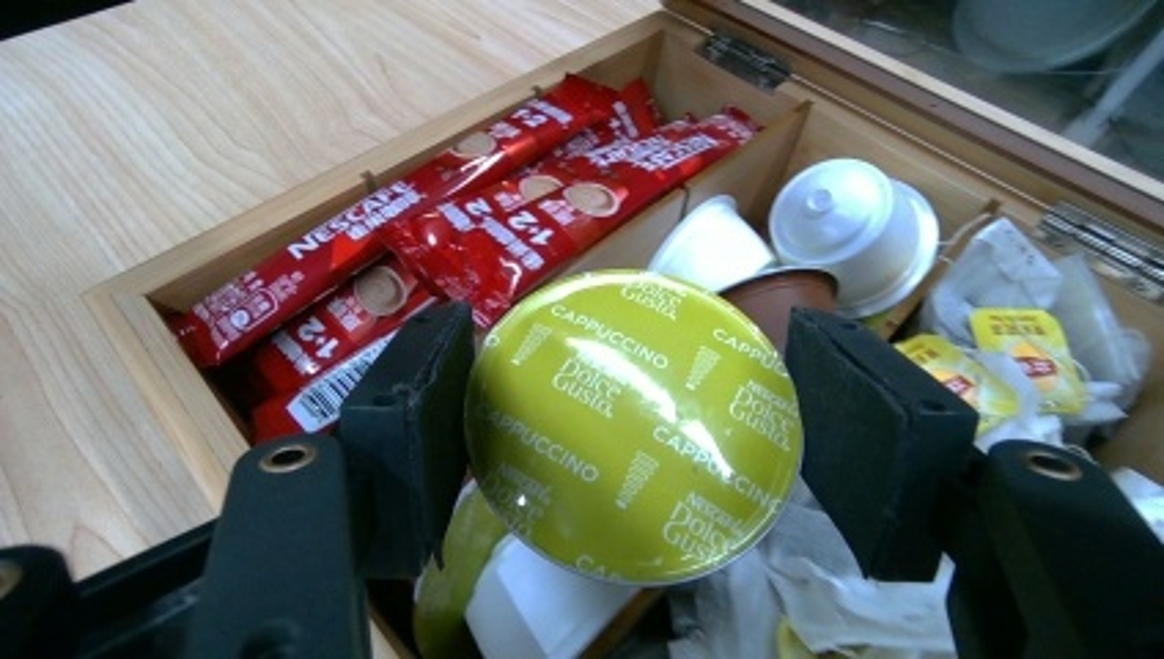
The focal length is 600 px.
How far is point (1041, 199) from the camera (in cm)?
18.1
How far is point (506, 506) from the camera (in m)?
0.08
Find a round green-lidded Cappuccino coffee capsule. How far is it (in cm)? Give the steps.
Pixel: (632, 413)
Edge pixels: (468, 426), (800, 426)
Span in the image = 800 - 468 = 332 px
True span ≈ 4.6 cm
Depth = focal length × true span / span in the image = 600 × 4.6 / 332 = 8.3 cm
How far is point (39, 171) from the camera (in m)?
0.28
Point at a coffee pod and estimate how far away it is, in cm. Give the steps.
Pixel: (849, 218)
Edge pixels: (794, 179), (916, 285)
Span in the image = √((916 - 794)² + (285 - 179)²) = 162 px
True span ≈ 5.0 cm
Depth = focal length × true span / span in the image = 600 × 5.0 / 162 = 18.5 cm
